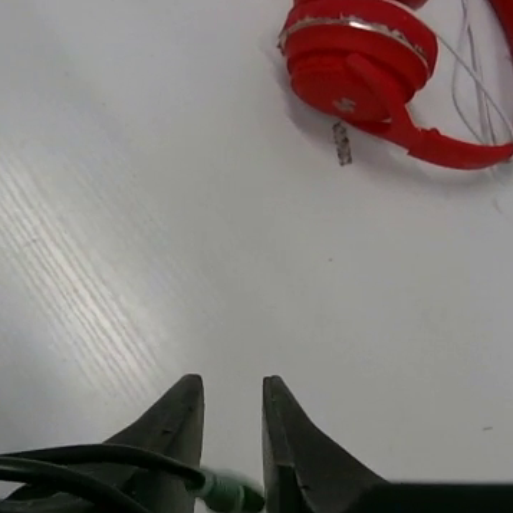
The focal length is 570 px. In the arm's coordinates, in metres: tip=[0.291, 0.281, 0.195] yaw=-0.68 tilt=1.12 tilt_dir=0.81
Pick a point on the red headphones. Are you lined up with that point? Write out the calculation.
Red headphones: pixel (411, 62)
Where the gripper would land if it went straight down: (191, 423)
Offset right in the picture: about 0.112 m
Offset up in the picture: about 0.199 m
Picture right, in the arm's axes = (cos(yaw), sin(yaw)) = (cos(-0.68), sin(-0.68)) = (0.778, -0.629)
Picture up, in the arm's axes = (-sin(yaw), cos(yaw)) = (0.629, 0.778)
Move = offset right * picture right + offset up * picture up = 0.112 * (0.778, -0.629) + 0.199 * (0.629, 0.778) = (0.212, 0.084) m
Goal = tip + move = (0.291, 0.281) + (0.212, 0.084) = (0.503, 0.365) m
Length of the move = sqrt(0.212^2 + 0.084^2) = 0.228 m
Lined up (within 0.02 m)? 0.228 >= 0.02, so no
